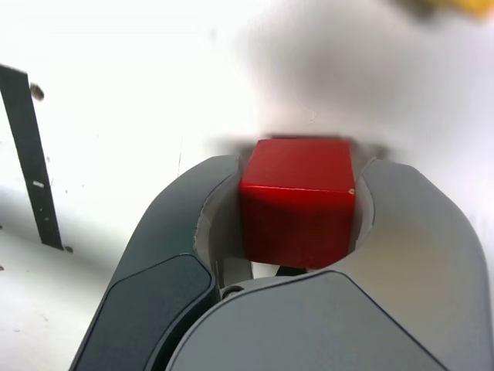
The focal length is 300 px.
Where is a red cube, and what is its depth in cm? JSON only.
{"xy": [298, 200], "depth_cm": 10.4}
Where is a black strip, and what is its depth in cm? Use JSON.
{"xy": [31, 154], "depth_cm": 19.6}
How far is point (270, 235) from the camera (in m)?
0.116
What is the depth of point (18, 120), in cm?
18.3
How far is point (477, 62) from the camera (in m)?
0.119
